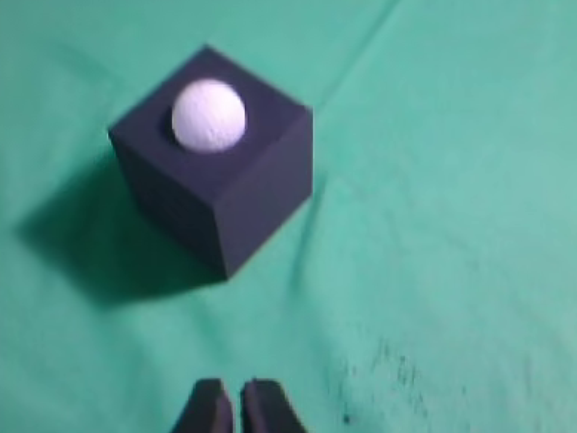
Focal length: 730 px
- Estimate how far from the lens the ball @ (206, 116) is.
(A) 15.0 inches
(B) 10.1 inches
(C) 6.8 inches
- (A) 15.0 inches
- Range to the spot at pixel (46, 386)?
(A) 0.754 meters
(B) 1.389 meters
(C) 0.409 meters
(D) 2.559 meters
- (C) 0.409 meters
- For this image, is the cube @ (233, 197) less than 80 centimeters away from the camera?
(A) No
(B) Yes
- (B) Yes
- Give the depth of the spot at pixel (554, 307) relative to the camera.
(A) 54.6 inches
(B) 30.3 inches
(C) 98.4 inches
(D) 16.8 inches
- (D) 16.8 inches
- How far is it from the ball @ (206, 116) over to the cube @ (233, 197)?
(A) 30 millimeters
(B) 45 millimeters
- (B) 45 millimeters
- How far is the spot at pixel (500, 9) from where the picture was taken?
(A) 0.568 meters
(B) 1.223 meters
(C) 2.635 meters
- (A) 0.568 meters
